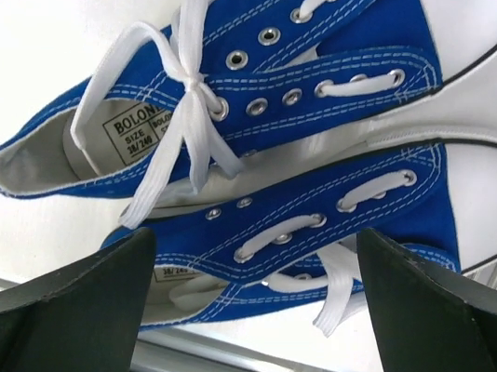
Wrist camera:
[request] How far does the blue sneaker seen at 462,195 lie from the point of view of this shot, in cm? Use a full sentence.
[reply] The range from the camera to the blue sneaker seen at 462,195 is 17.2 centimetres.
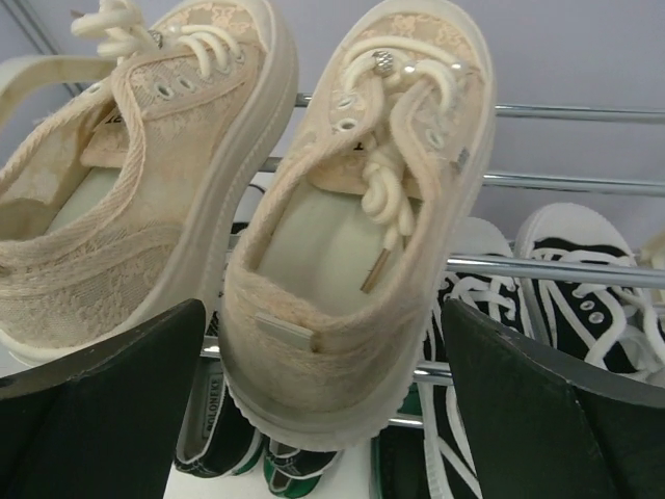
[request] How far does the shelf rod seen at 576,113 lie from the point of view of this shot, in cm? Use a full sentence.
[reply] The range from the camera to the shelf rod seen at 576,113 is 25.4 centimetres.
